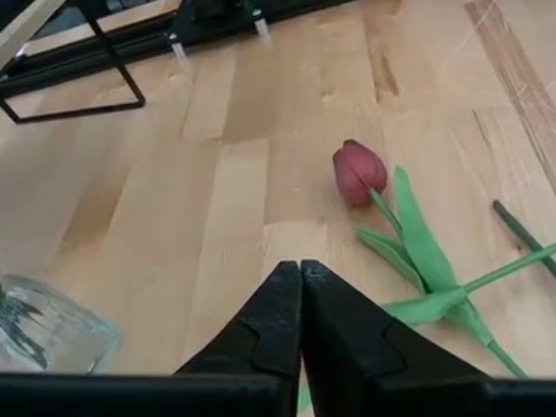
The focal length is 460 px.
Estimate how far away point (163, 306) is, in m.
0.325
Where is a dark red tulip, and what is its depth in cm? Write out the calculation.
Pixel: (361, 174)
Endpoints: (334, 153), (372, 188)
Span in pixels = sqrt((372 - 334)^2 + (188 - 153)^2) = 52 px
True span: about 3.7 cm
Depth = focal length * true span / span in pixels = 460 * 3.7 / 52 = 32.7 cm
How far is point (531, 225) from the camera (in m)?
0.273
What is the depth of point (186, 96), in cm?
50.4
